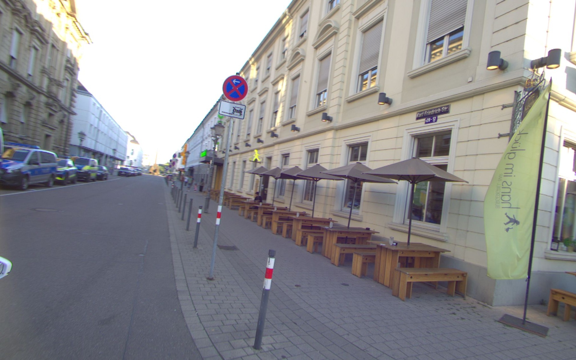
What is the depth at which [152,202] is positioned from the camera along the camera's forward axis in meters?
16.2

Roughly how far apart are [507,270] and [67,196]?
1543 centimetres

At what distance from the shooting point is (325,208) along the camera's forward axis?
1094cm

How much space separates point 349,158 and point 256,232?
4.14 metres

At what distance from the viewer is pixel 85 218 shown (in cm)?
833

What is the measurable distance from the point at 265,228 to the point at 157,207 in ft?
19.9

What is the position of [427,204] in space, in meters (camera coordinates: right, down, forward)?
(3.32, 0.39, 7.14)

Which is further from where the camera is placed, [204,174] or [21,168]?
[204,174]

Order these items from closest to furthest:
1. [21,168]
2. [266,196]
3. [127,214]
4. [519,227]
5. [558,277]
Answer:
1. [519,227]
2. [558,277]
3. [127,214]
4. [21,168]
5. [266,196]

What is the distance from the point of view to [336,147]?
10814mm

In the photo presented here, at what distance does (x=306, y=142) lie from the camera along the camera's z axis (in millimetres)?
12934

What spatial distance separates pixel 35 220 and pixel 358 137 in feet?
29.4

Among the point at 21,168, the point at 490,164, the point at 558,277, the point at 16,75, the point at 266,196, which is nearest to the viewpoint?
the point at 490,164

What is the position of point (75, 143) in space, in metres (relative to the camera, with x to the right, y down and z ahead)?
(-32.76, -6.58, 45.39)

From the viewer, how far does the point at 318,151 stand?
12.3m

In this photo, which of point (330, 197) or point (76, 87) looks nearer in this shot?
point (330, 197)

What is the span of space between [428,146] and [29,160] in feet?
53.3

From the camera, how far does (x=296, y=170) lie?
1118 centimetres

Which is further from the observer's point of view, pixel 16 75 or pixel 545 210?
pixel 16 75

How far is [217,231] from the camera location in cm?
989

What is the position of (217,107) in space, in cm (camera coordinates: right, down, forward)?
(-104, -112, 430)

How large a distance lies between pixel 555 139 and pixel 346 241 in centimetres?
483

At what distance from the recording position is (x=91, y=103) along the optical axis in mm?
46487
